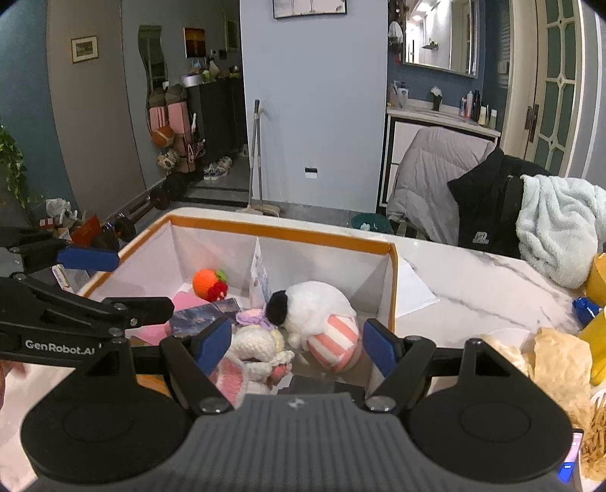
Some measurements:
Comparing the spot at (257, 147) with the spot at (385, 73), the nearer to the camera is the spot at (385, 73).
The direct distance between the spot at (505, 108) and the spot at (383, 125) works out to 0.84 m.
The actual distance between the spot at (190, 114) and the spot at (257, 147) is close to 1.30 m.
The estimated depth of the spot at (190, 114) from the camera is 2.48 m.
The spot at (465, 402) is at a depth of 0.05 m.
